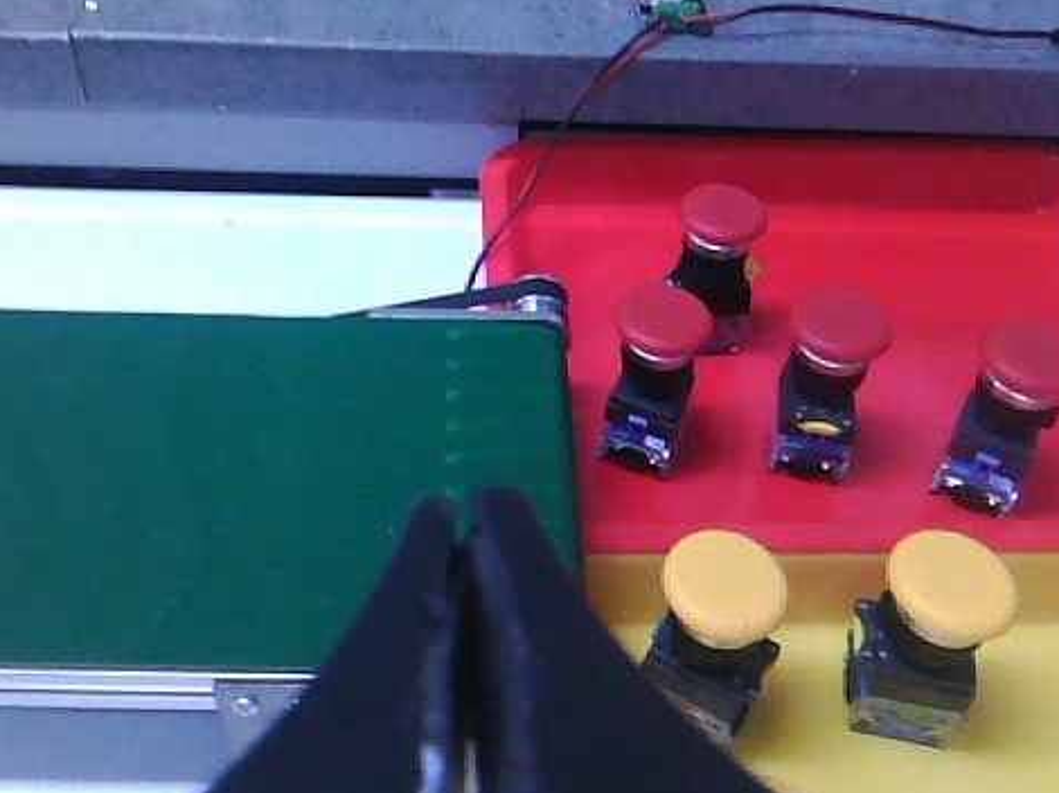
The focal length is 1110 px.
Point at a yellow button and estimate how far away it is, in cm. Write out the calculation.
Pixel: (722, 580)
Endpoints: (663, 589), (785, 589)
Size in the image = 785 − 663 = 122 px
Real size ≈ 3.6 cm
Depth = focal length × real size / size in the image = 1110 × 3.6 / 122 = 32.8 cm
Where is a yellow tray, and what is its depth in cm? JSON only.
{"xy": [1053, 760], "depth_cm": 37.3}
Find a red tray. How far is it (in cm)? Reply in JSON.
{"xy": [963, 235], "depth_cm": 57.9}
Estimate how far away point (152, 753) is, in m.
0.360
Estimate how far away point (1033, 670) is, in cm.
39.8
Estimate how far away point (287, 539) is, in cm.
35.7
